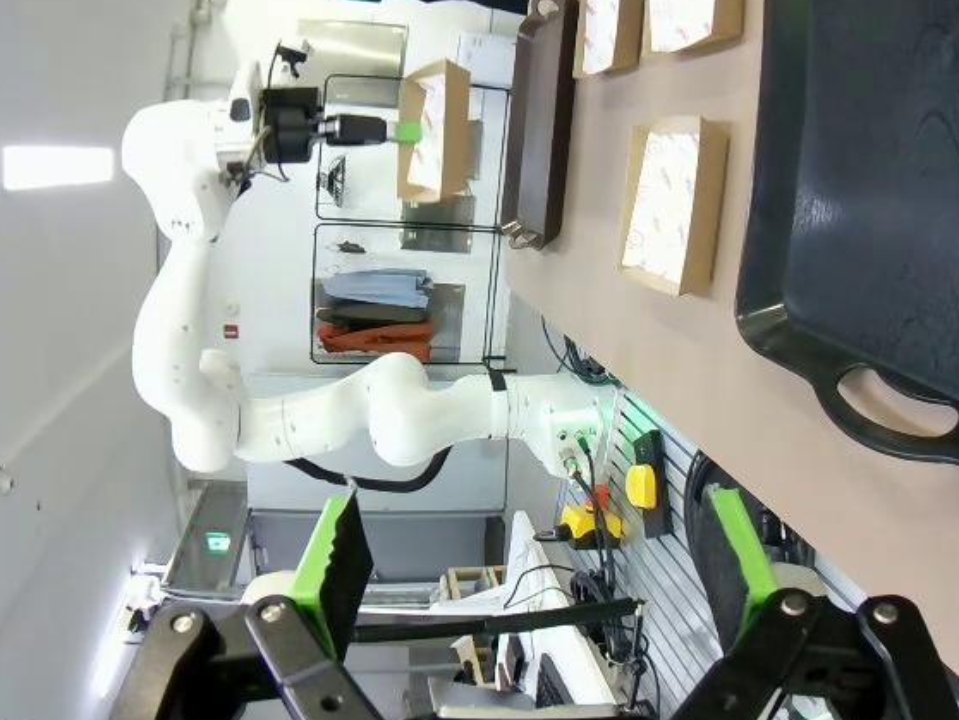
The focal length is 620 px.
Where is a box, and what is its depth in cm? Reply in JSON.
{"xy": [678, 153], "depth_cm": 49.4}
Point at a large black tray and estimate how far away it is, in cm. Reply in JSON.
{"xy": [906, 236], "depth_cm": 28.0}
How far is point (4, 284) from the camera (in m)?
1.794
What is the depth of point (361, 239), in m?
4.194
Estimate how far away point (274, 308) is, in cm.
411.5
